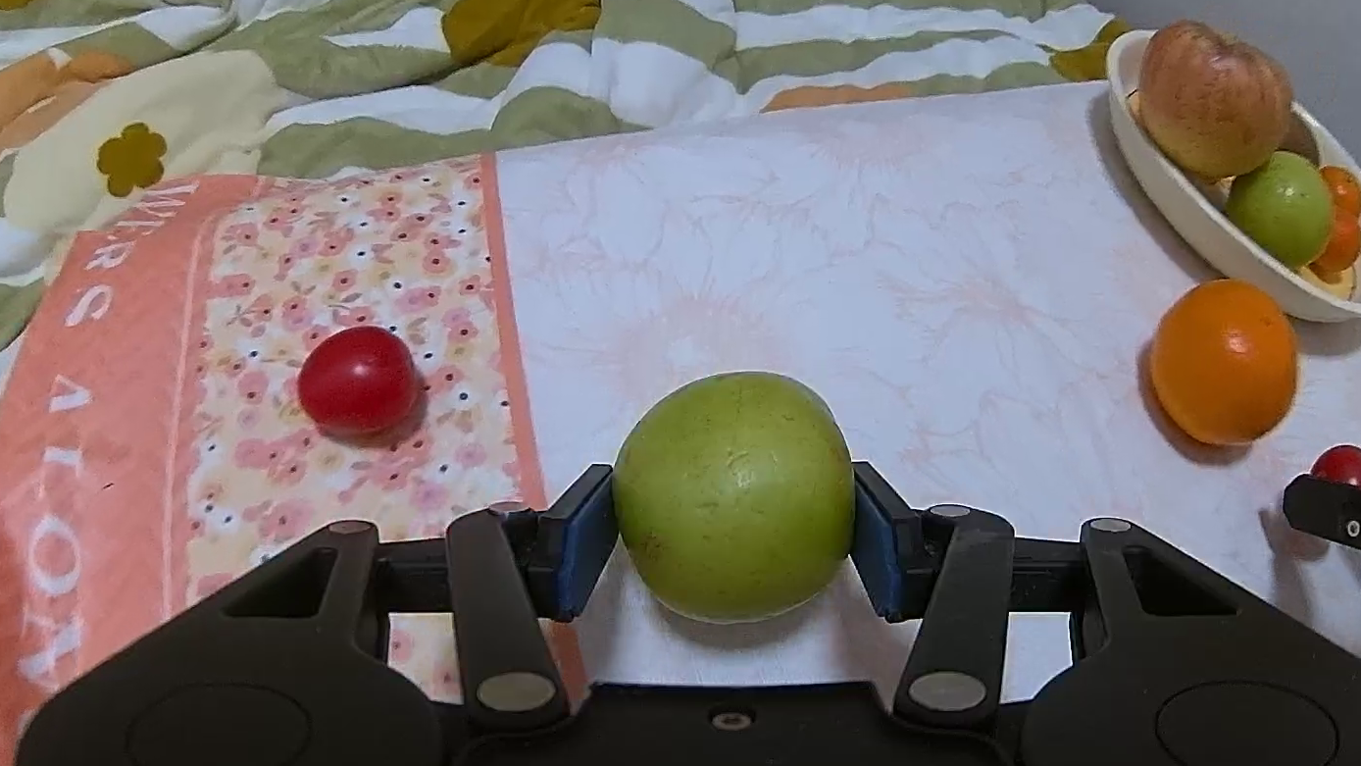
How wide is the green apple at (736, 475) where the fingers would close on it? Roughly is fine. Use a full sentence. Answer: The green apple at (736, 475) is roughly 4 centimetres across.
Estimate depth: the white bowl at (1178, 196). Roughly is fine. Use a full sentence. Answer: The white bowl at (1178, 196) is at a depth of 26 centimetres.
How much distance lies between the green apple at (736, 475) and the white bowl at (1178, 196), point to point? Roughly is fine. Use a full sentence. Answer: The direct distance between the green apple at (736, 475) and the white bowl at (1178, 196) works out to 24 centimetres.
